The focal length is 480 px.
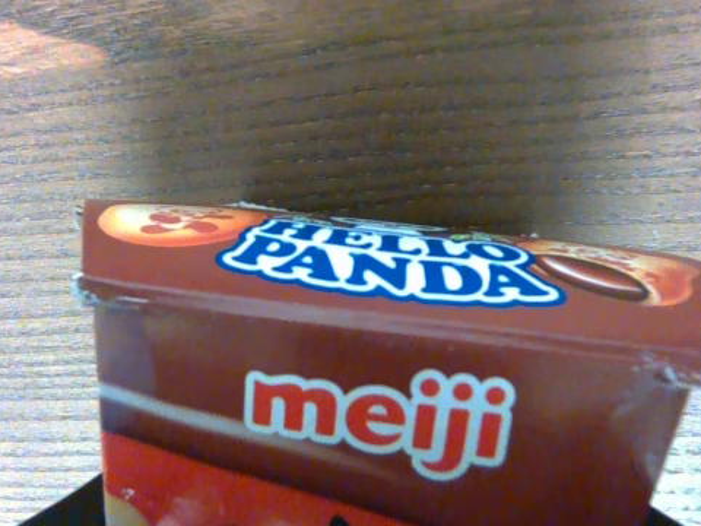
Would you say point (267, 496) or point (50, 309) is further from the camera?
point (50, 309)

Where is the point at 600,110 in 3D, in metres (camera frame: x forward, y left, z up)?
(0.078, -0.042, 0.025)

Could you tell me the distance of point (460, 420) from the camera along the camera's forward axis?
0.052 metres

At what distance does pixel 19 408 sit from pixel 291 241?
8.7 centimetres

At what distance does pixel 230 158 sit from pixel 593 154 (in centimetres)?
6.4

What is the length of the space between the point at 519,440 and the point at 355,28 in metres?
0.067

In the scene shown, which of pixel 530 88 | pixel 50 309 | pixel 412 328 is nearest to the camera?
pixel 412 328

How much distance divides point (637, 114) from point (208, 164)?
2.94 inches

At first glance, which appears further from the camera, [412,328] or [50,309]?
[50,309]

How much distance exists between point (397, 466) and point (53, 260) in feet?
0.266

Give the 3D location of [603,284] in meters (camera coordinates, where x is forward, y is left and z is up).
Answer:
(0.060, -0.032, -0.003)

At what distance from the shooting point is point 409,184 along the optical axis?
0.085 m

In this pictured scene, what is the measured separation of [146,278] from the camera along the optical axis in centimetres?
5.4

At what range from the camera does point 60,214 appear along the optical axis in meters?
0.092

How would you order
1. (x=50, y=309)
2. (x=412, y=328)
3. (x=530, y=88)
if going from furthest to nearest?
(x=50, y=309), (x=530, y=88), (x=412, y=328)

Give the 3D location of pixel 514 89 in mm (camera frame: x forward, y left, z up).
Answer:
(79, -27, 29)

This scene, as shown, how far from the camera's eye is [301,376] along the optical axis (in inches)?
2.05

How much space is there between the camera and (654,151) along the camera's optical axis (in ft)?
0.261

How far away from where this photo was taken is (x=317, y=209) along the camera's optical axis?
3.45 inches

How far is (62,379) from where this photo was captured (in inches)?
4.07

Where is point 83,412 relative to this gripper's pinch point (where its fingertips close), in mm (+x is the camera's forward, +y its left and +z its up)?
(10, 59, 0)

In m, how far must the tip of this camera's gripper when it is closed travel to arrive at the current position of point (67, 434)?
0.066

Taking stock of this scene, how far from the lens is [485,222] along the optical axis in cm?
8.5

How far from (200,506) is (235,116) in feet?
0.203

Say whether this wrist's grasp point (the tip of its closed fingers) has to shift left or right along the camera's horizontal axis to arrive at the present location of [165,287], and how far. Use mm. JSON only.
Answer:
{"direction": "left", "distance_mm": 20}

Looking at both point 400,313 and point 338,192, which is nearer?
point 400,313
